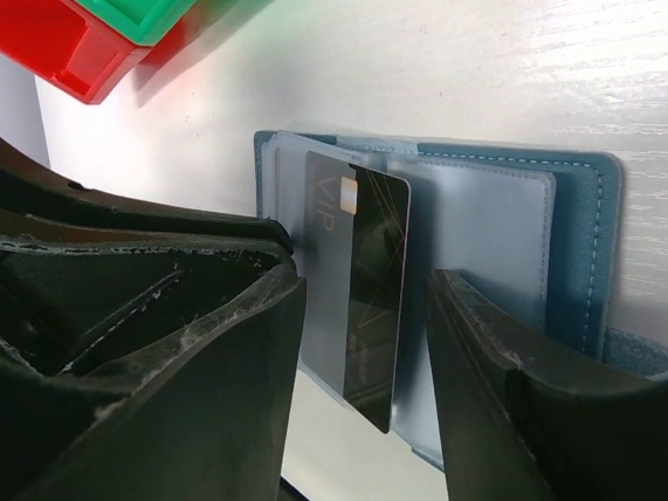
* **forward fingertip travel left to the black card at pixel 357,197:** 26mm.
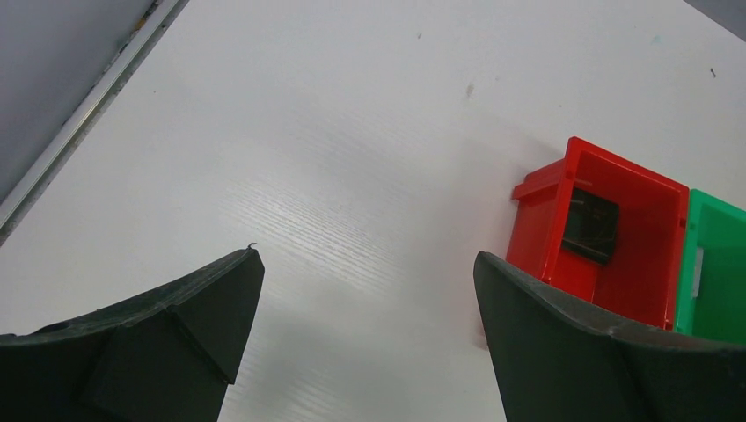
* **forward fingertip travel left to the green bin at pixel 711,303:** 92mm.
